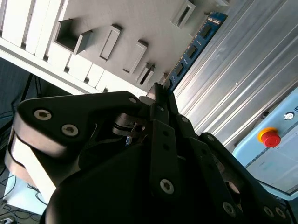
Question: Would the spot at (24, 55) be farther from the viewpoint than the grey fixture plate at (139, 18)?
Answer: yep

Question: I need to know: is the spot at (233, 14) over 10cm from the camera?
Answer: yep

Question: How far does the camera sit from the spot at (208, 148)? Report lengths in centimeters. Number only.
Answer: 10.2

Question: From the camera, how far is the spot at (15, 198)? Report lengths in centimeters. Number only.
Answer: 179.6

